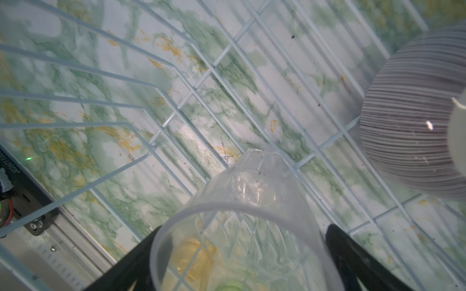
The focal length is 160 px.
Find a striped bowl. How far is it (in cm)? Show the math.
Position in the image: (408, 126)
Edge pixels: (412, 40), (412, 188)
Size in pixels = 188 − 40 = 148 px
True size ≈ 9.0 cm
Depth = focal length × true size ÷ size in pixels = 160 × 9.0 ÷ 148 = 9.7 cm
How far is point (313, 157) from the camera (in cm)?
16.6
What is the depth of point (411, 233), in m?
0.17
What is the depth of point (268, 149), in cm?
17.2
